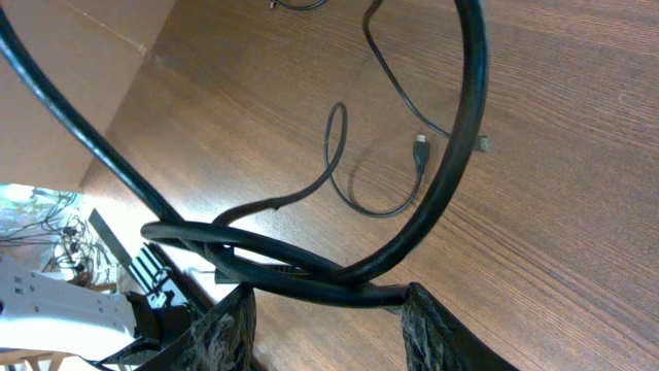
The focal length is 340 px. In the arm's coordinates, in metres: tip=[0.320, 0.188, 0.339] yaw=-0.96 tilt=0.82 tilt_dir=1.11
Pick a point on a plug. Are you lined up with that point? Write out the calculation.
Plug: pixel (422, 145)
Going straight down, the gripper lands at: (326, 306)
Gap right in the image ≈ -0.032 m (as if seen from straight overhead; perspective puts the point's pixel right of the landing spot)
Gap up in the image ≈ 0.177 m
Image right, in the arm's axes = (cos(yaw), sin(yaw)) = (cos(-0.96), sin(-0.96)) = (0.574, -0.819)
Image up, in the arm's axes = (-sin(yaw), cos(yaw)) = (0.819, 0.574)
Move = gap right × image right + gap up × image up = -0.032 × (0.574, -0.819) + 0.177 × (0.819, 0.574) = (0.127, 0.128) m
New position = tip + move = (0.320, 0.188) + (0.127, 0.128) = (0.447, 0.316) m
Distance to move = √(0.127² + 0.128²) = 0.180 m
Lined up (within 0.02 m)? 0.180 ≥ 0.02, so no
